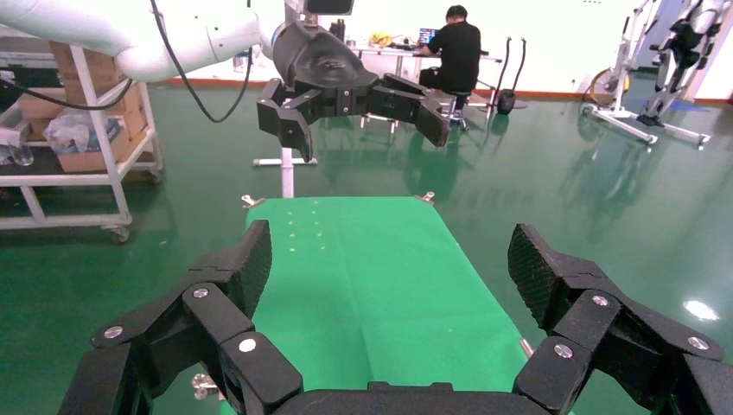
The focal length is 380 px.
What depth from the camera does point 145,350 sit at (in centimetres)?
8.9

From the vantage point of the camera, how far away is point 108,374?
75 millimetres

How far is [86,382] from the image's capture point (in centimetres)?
7.3

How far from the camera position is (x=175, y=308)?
99 mm
